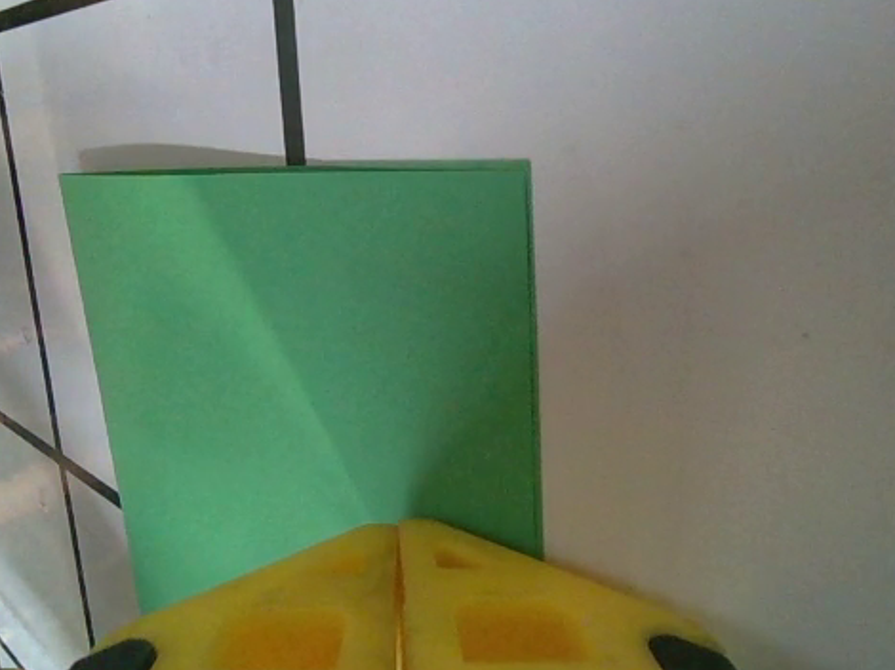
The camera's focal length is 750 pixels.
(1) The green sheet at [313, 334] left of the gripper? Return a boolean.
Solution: true
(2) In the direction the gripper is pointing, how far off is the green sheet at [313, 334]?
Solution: 1.7 cm
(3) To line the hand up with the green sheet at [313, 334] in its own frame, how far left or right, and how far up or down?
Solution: left 1.1 cm, up 2.3 cm
